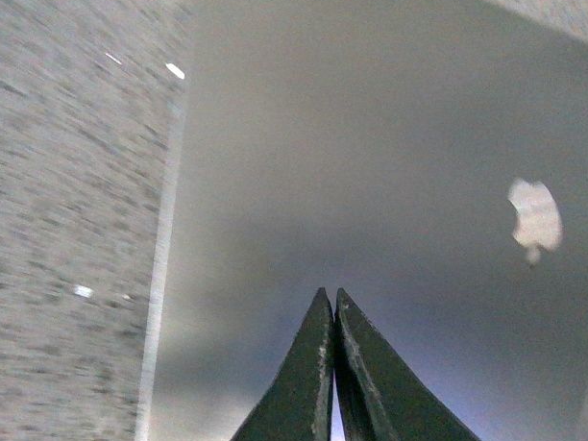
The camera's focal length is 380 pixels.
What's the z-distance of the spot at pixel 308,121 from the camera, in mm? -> 128 mm.
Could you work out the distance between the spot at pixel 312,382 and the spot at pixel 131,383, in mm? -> 70 mm.
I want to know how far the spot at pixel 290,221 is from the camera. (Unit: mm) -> 119 mm.
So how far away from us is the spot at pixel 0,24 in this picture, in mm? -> 113 mm.
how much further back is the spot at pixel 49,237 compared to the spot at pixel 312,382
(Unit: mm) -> 47 mm.
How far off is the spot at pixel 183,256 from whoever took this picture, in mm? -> 113 mm.
